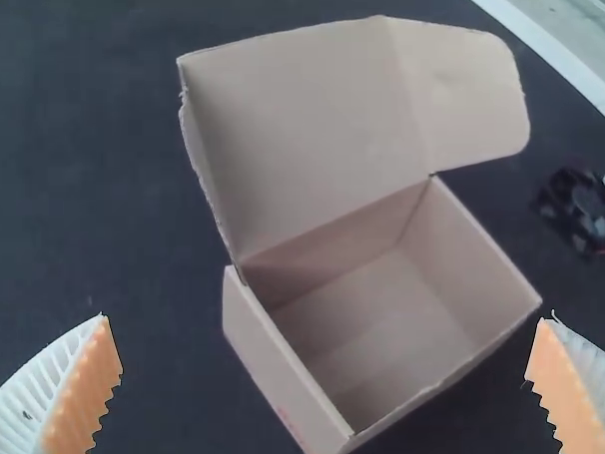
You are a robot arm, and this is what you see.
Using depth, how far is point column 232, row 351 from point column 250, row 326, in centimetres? 7.0 cm
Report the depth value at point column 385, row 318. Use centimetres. 42.4 cm
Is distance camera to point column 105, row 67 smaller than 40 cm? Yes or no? no
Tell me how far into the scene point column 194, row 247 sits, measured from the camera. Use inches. 17.2 in
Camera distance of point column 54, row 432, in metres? 0.088 m
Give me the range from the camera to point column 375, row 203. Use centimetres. 37.5 cm
